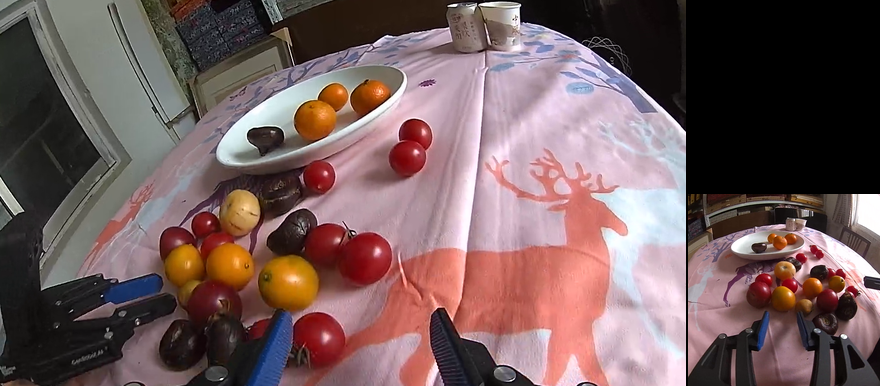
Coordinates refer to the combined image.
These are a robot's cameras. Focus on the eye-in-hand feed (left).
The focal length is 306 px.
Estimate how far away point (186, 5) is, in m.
1.10
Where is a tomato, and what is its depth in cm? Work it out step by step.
Position in the image: (319, 339)
Endpoints: (304, 315), (336, 359)
Size in pixels = √((336 − 304)² + (359 − 315)²) = 54 px
True size ≈ 2.8 cm
Depth = focal length × true size ÷ size in pixels = 306 × 2.8 ÷ 54 = 15.9 cm
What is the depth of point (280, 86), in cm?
61.5
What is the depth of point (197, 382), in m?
0.07
